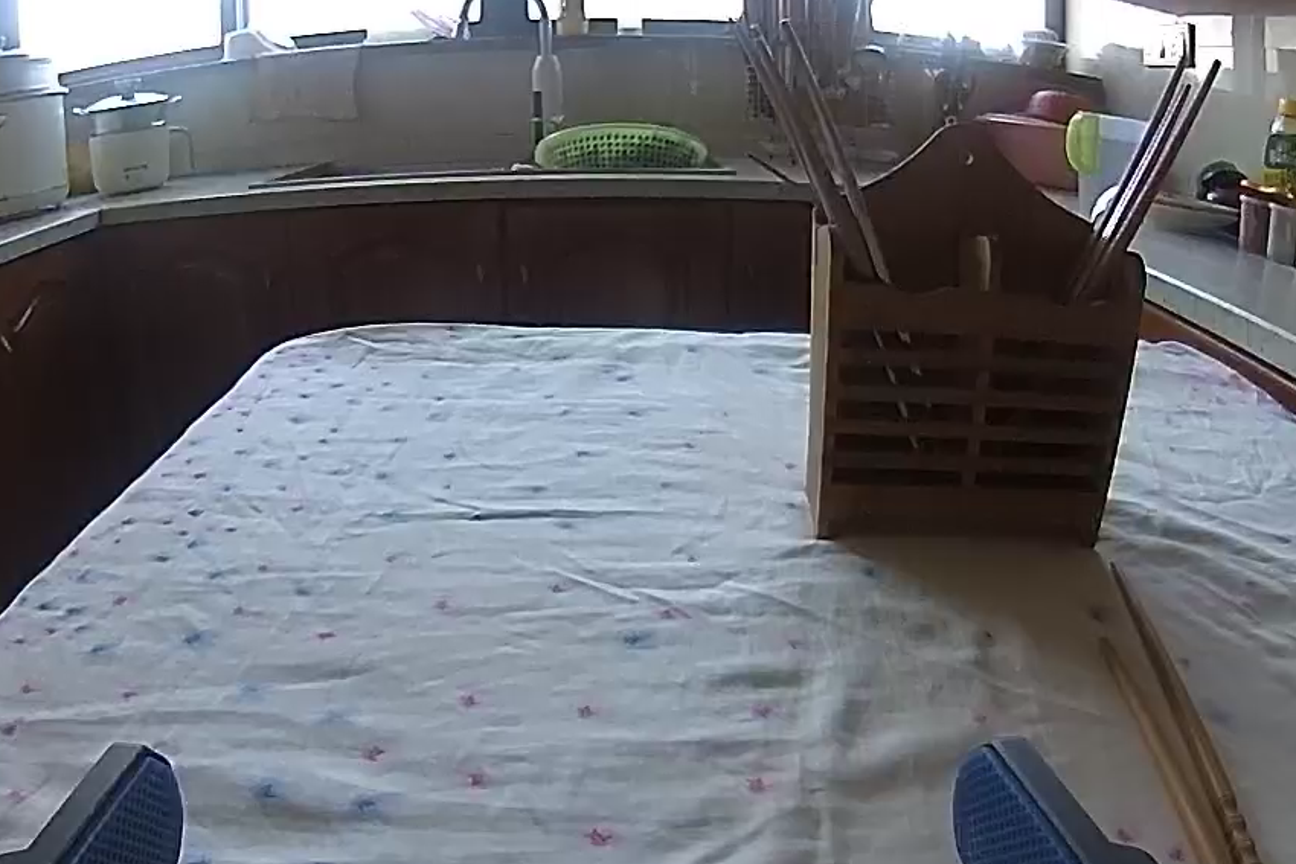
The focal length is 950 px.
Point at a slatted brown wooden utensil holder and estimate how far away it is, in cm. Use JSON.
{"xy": [964, 403], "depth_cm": 40.1}
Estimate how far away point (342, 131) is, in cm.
191.9
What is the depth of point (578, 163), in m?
1.548
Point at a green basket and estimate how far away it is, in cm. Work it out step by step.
Position in the image: (592, 148)
Endpoints: (537, 147), (705, 147)
Size in the image = 705 − 537 = 168 px
Actual size ≈ 29.2 cm
Distance from the camera = focal length × actual size ÷ size in the image = 950 × 29.2 ÷ 168 = 165.1 cm
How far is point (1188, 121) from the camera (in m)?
0.361
